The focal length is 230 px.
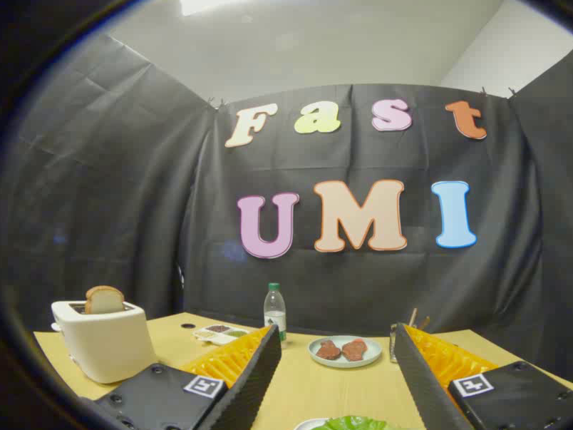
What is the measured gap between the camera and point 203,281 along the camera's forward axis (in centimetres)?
113.8

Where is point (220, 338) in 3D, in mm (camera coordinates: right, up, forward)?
(-248, -450, 658)

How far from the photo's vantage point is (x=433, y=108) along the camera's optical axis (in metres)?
1.000

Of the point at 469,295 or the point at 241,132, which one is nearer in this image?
the point at 469,295

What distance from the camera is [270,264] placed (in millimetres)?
1054

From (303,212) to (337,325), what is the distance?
591mm

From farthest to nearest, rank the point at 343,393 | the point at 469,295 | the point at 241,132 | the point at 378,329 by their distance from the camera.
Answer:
the point at 241,132, the point at 378,329, the point at 469,295, the point at 343,393

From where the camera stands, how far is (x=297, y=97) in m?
1.356

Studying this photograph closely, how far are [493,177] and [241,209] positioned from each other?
4.173 feet

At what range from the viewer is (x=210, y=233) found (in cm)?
121.1

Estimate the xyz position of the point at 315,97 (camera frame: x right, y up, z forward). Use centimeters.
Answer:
(13.0, 85.4, 130.0)

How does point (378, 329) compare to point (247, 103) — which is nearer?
point (378, 329)

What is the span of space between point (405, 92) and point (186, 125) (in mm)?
1394

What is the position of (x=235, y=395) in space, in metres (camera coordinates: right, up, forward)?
(-0.027, -0.078, 0.063)

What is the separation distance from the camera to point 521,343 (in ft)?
1.460

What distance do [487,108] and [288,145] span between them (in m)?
1.237

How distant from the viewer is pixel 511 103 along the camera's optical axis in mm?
778

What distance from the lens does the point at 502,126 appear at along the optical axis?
0.789 m

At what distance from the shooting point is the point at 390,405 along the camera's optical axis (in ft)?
0.889

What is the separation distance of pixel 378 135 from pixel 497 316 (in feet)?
3.736

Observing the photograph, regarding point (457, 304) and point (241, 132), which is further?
point (241, 132)

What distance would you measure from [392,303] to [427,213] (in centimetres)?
46.7

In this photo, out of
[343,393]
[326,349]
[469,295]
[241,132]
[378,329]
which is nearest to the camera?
[343,393]
